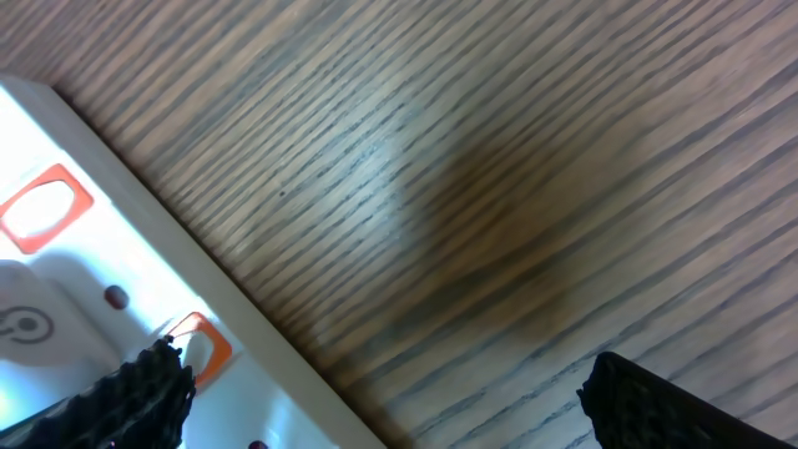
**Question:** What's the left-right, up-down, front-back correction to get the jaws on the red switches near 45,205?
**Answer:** Left 9.4 centimeters, then up 3.1 centimeters, then forward 2.7 centimeters

